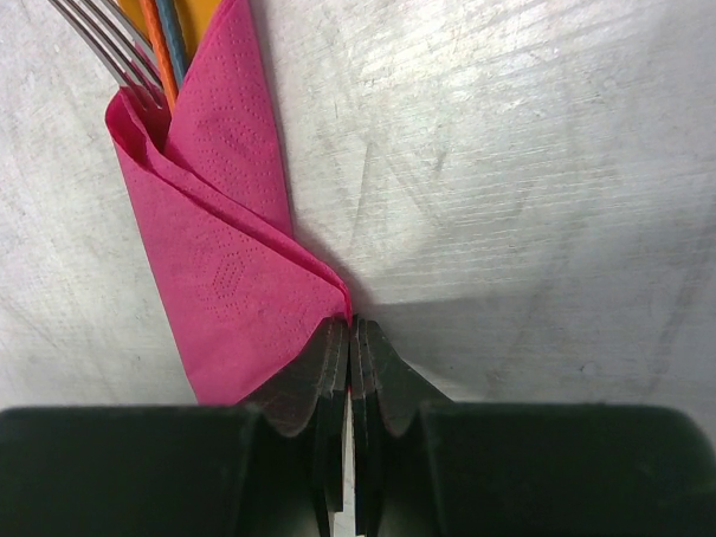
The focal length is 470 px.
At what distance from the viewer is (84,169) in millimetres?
197

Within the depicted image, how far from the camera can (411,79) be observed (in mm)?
115

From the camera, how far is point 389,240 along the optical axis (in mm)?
135

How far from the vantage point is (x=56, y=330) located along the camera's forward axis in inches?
10.64

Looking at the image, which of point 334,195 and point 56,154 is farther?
point 56,154

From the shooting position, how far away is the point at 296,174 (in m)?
0.14

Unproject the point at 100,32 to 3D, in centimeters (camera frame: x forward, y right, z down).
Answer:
(15.8, -8.9, -8.2)

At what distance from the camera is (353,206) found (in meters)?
0.14

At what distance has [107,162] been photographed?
188mm

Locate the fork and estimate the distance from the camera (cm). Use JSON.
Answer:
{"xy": [100, 36], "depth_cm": 15.8}

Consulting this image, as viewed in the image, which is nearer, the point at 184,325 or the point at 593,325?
the point at 593,325

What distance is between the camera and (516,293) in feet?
0.40

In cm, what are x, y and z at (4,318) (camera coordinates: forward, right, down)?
(30.4, -23.6, 3.4)

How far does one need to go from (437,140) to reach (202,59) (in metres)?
0.07

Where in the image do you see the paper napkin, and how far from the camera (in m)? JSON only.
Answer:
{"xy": [230, 266], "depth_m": 0.155}

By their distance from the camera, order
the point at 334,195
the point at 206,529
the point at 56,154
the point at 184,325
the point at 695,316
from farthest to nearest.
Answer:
the point at 56,154, the point at 184,325, the point at 334,195, the point at 695,316, the point at 206,529

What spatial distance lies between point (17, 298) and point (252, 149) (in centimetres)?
23.4

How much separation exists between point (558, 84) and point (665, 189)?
3.2 centimetres

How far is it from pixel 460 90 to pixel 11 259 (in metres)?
0.28
